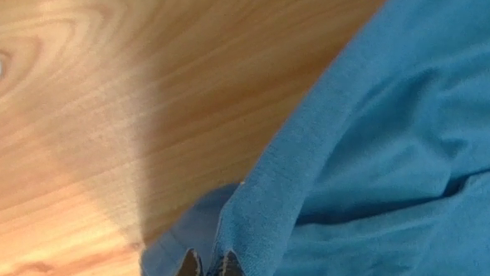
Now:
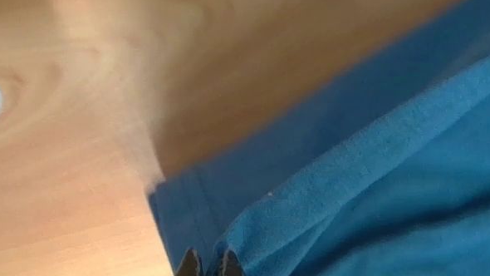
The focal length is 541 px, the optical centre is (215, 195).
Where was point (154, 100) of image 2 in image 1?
[126, 59]
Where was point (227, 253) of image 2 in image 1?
on the gripper
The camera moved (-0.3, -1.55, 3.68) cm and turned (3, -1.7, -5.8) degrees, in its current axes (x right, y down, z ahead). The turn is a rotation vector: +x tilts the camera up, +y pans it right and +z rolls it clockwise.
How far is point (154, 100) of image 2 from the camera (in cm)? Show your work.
In image 1: (126, 59)
Lens distortion: small
Corrected for the turn = (126, 59) rotated by (-3, 1.7, 5.8) degrees = (156, 82)
Shift in y = 82 - 100 = -18 px
Pixels from centre = 82 - 195 = -113 px
Depth = (focal length * move down - pixels from centre * move ahead) / shift = (541 * (-1.55) - (-113) * 3.68) / (-18) = (-838.55 - (-415.84)) / (-18) = -422.71 / (-18) = 23.5 cm
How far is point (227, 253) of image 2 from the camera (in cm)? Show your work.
In image 1: it moves with the camera, so can't triangulate
Depth: about 13.9 cm
